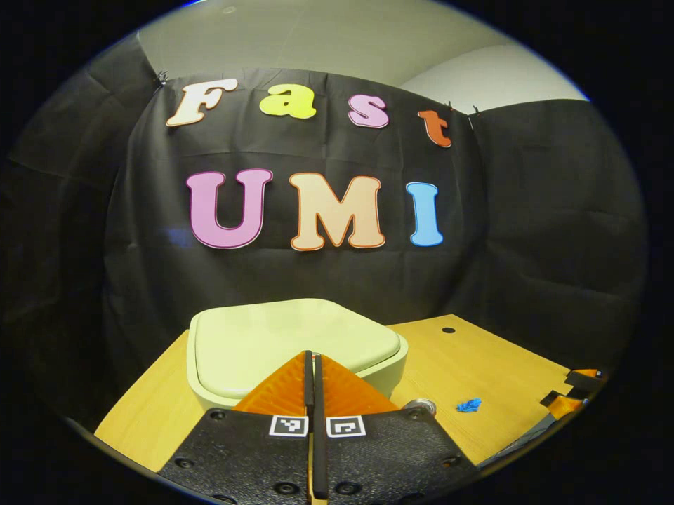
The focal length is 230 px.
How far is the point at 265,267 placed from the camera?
0.684 meters

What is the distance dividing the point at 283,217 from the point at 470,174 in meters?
0.885

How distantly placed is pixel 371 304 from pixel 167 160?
37.72 inches

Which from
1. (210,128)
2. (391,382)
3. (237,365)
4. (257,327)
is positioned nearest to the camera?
(237,365)

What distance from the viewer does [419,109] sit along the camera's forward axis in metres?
0.812

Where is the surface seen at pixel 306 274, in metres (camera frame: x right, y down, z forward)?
(-0.099, 0.083, 0.717)

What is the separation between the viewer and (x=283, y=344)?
16.9 cm

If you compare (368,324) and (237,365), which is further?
(368,324)

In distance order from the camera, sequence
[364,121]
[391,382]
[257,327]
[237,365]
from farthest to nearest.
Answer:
[364,121] → [257,327] → [391,382] → [237,365]

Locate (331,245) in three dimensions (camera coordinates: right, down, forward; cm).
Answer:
(-1.9, -2.7, 72.9)

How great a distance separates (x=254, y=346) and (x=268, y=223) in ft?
1.870

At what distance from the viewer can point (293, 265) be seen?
70.4cm

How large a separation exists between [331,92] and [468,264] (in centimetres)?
104.0

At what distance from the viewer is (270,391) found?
88 mm

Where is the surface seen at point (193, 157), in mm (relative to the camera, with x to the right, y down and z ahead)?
(-482, -378, 579)

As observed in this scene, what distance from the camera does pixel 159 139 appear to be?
51.6 cm

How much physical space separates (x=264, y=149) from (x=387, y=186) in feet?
1.520

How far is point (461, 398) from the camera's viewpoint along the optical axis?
0.337 metres

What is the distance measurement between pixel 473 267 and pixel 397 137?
72.1 cm

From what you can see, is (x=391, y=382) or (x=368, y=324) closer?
(x=391, y=382)

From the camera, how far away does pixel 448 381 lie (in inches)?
16.32

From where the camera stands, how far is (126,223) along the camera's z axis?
51.1 centimetres

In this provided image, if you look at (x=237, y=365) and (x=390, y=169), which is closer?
(x=237, y=365)
